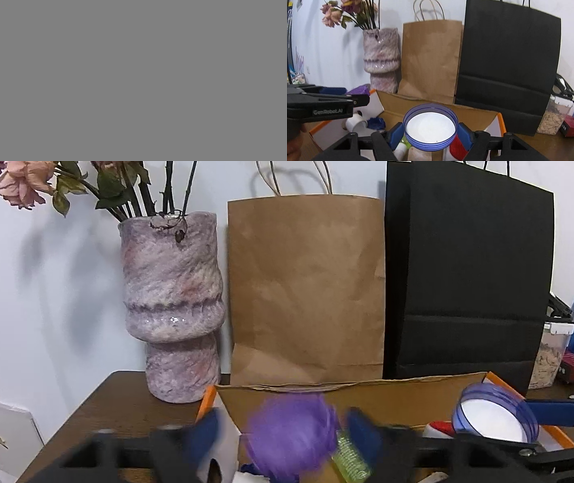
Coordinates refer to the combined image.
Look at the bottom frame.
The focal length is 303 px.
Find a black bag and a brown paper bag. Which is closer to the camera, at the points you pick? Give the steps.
Black bag: pixel (468, 271), depth ≈ 31.4 cm
Brown paper bag: pixel (306, 287), depth ≈ 36.6 cm
Depths: 31.4 < 36.6
Closer to the camera: black bag
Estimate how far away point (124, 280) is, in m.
0.321
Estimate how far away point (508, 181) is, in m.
0.272
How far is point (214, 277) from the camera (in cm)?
35.0
